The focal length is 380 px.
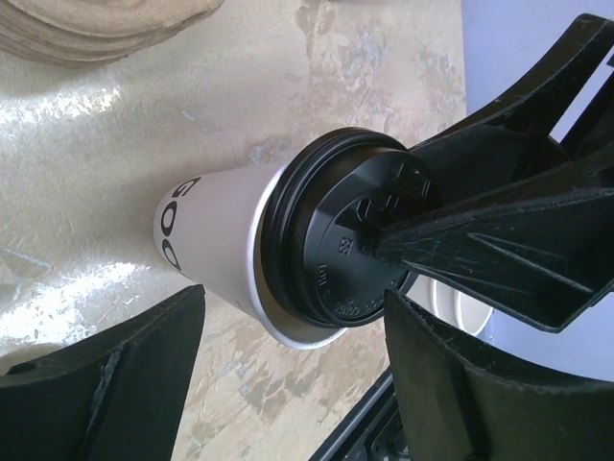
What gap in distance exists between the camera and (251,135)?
263 mm

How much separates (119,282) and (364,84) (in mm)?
268

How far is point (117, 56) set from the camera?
0.139 m

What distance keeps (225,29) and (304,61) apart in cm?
7.2

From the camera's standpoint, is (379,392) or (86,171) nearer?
(86,171)

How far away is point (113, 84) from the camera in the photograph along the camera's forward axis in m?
0.195

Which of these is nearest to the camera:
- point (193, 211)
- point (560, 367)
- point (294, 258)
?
point (294, 258)

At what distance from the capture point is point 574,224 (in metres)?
0.131

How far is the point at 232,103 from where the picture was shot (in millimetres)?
249

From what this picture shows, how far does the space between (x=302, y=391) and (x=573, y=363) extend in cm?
54.9

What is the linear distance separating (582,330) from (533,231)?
61.5 centimetres

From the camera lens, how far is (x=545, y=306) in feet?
0.490

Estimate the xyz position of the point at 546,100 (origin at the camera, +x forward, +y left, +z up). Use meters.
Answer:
(0.165, -0.104, 0.059)

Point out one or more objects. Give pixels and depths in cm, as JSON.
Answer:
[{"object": "cup", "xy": [221, 240], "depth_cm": 15.0}]

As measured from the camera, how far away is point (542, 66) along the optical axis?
16.8 centimetres

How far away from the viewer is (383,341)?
43.1 cm

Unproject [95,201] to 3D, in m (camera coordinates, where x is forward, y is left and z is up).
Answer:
(0.195, 0.115, 0.017)

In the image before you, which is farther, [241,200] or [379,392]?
[379,392]
